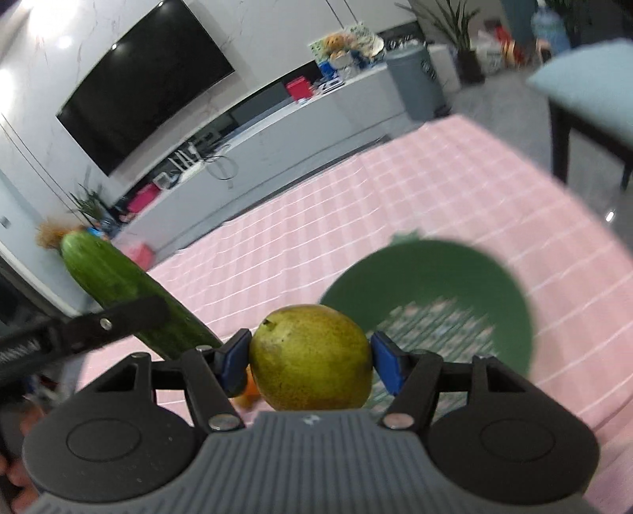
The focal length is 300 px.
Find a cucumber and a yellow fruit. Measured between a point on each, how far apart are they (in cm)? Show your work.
Cucumber: at (99, 268), depth ≈ 14.0 cm
Yellow fruit: at (311, 356), depth ≈ 11.2 cm
Gap across the image ≈ 12.7 cm
Depth gap = 14.0 - 11.2 = 2.8 cm
Distance = √(gap across the image² + depth gap²) = √(12.7² + 2.8²) = 13.0 cm
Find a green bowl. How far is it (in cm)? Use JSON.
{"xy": [420, 272], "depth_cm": 29.8}
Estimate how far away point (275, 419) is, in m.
0.056
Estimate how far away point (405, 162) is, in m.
0.514
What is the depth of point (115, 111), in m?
1.440
